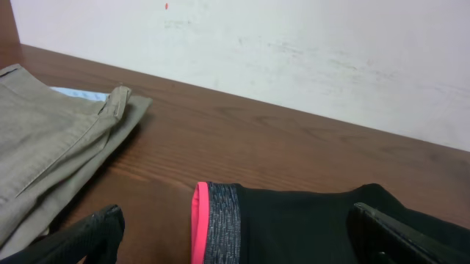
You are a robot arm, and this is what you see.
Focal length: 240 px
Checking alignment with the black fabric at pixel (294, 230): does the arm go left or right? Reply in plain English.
Relative to the end effector, the black fabric at pixel (294, 230) falls on the right.
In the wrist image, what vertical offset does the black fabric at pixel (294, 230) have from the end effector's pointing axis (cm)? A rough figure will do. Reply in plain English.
To bring the jaws onto the black fabric at pixel (294, 230) vertically in the wrist view, the gripper should travel 17 centimeters down.
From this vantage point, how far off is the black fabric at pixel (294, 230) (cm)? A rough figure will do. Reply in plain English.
The z-distance from the camera to the black fabric at pixel (294, 230) is 29 centimeters.
